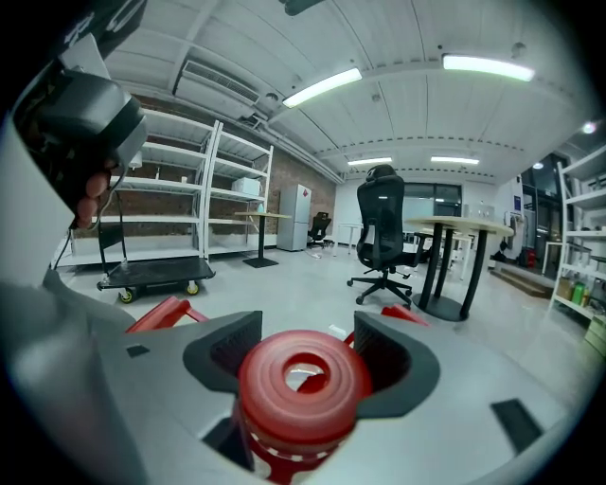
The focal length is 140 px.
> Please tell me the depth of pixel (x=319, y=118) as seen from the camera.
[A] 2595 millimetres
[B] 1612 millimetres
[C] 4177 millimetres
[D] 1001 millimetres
A
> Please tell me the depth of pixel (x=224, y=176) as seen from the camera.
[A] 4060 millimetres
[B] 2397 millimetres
B
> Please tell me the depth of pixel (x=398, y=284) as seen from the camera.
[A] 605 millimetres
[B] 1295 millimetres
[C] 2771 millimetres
B
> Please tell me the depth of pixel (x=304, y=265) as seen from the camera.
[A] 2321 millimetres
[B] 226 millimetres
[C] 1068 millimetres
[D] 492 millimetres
A
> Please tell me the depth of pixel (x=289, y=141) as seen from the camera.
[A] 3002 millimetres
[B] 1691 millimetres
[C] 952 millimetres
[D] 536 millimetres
A
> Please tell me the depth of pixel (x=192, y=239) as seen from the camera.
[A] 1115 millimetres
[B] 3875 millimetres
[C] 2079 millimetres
C
